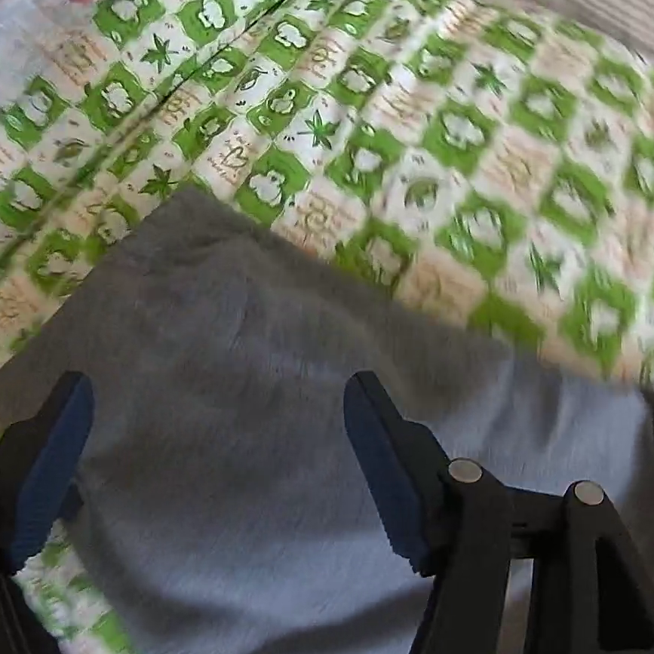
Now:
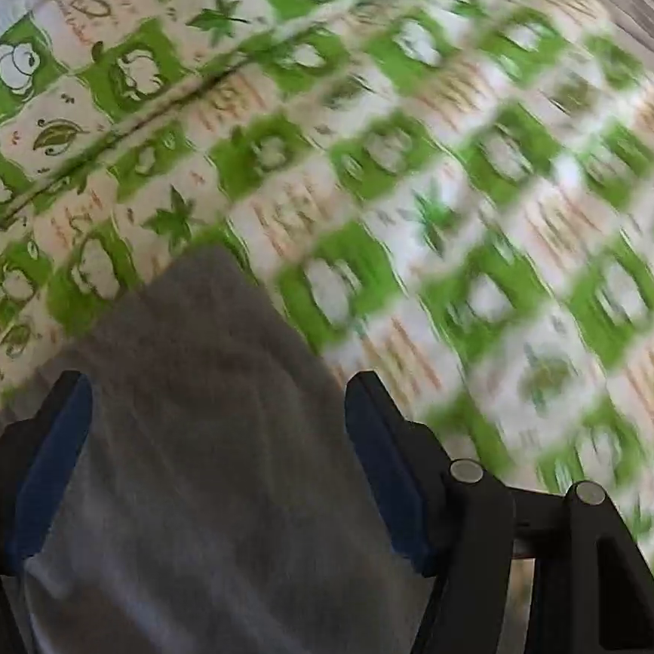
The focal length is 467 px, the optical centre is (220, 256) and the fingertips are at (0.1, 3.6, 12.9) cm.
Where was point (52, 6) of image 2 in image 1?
[53, 65]
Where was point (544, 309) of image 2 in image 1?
[405, 153]
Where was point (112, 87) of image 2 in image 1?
[101, 111]
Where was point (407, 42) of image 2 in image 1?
[283, 37]
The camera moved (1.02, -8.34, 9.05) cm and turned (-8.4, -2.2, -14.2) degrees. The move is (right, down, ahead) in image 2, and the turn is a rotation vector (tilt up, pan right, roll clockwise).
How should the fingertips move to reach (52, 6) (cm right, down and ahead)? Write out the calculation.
Same point in image 1: (53, 65)
Lens distortion: too large to triangulate
Estimated depth ≈ 17.0 cm
Right of the camera ≈ -7.2 cm
Down from the camera ≈ -10.7 cm
From the fingertips = (right, down, depth) - fingertips = (-7.2, -10.7, 17.0) - (0.1, 3.6, 12.9) = (-7.3, -14.3, 4.1) cm
Between the fingers? no
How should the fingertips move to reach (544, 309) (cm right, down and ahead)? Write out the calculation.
Same point in image 1: (405, 153)
Lens distortion: too large to triangulate
Estimated depth ≈ 14.3 cm
Right of the camera ≈ 12.1 cm
Down from the camera ≈ 2.0 cm
From the fingertips = (right, down, depth) - fingertips = (12.1, 2.0, 14.3) - (0.1, 3.6, 12.9) = (12.0, -1.6, 1.4) cm
Between the fingers? no
